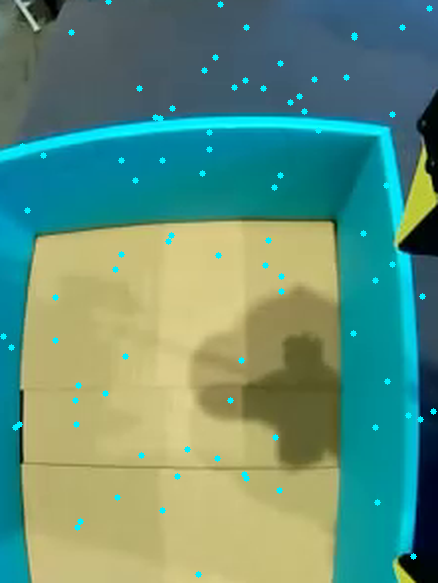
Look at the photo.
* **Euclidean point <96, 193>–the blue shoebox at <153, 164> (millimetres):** 60
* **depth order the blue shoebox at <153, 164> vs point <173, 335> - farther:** point <173, 335>
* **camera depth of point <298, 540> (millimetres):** 292
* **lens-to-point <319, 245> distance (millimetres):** 355
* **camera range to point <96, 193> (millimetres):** 311
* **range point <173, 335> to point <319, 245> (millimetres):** 145
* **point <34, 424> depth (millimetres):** 331
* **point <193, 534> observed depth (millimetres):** 299
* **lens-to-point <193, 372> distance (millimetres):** 334
